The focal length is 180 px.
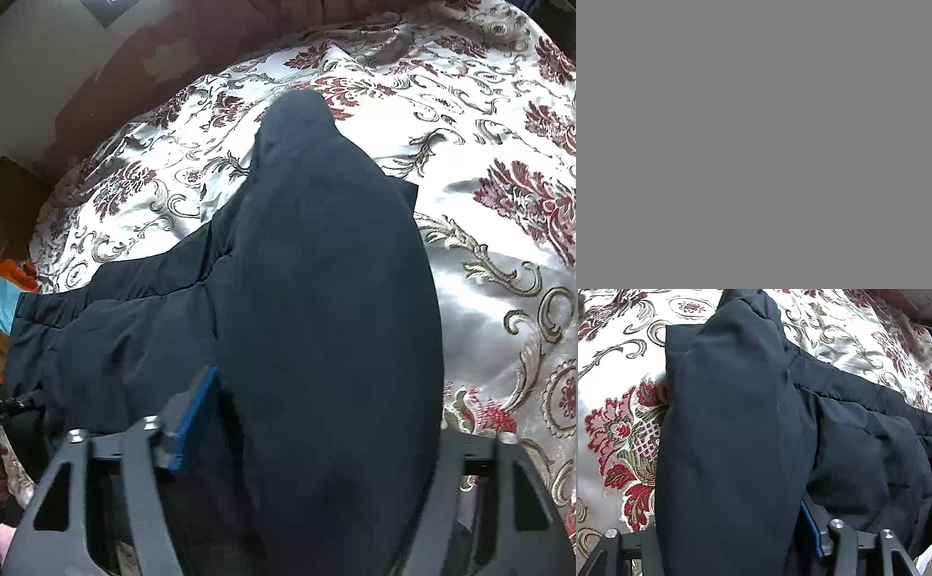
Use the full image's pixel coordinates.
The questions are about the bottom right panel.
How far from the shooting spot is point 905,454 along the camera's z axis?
0.148m

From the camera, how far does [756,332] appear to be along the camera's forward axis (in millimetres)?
105

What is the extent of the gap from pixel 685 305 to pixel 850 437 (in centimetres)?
25.7

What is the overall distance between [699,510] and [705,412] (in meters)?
0.043

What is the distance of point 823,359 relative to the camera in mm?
351

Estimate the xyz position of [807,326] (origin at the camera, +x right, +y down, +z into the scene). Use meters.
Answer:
(0.115, -0.231, 0.340)

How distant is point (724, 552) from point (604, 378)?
0.624ft

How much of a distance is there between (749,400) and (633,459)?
11.3cm

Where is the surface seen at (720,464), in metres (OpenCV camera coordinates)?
(-0.014, 0.014, 0.075)

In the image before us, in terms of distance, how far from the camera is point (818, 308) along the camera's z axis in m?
0.368

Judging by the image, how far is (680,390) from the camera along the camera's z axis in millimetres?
82

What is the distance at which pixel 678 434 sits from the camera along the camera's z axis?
0.246 feet

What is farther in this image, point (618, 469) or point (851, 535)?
point (618, 469)

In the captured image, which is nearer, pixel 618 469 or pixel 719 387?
pixel 719 387

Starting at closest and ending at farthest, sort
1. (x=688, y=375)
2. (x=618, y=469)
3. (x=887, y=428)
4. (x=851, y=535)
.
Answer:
(x=851, y=535)
(x=688, y=375)
(x=618, y=469)
(x=887, y=428)

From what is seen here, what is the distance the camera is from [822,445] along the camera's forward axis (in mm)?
123

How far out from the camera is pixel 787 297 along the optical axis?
303 millimetres
